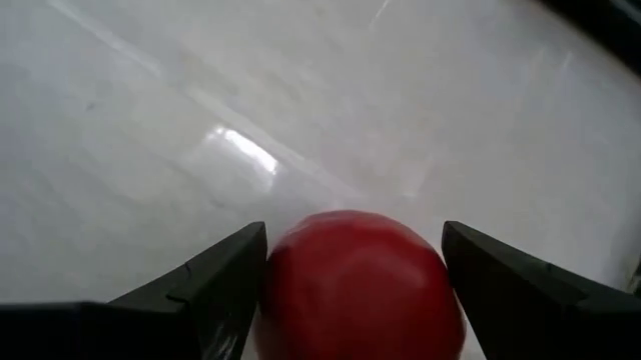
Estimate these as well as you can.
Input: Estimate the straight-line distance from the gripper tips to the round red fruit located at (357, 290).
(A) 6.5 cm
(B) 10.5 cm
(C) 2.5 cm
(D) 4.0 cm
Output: (C) 2.5 cm
